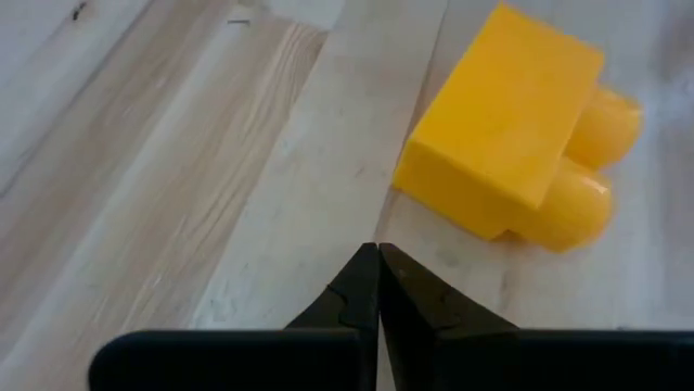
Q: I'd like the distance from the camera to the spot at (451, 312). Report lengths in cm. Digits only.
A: 6.4
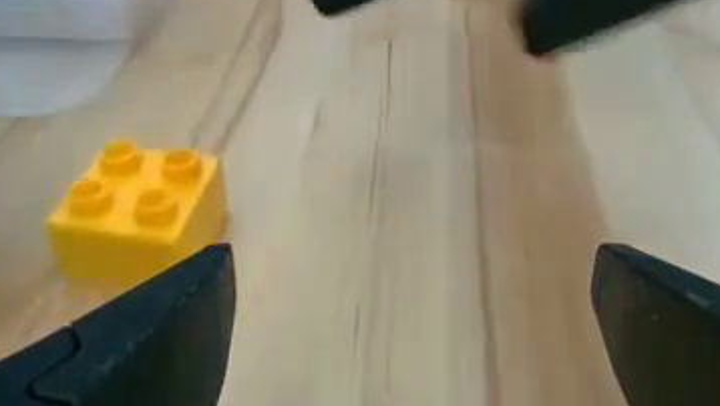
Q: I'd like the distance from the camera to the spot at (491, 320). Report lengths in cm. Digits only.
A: 15.4
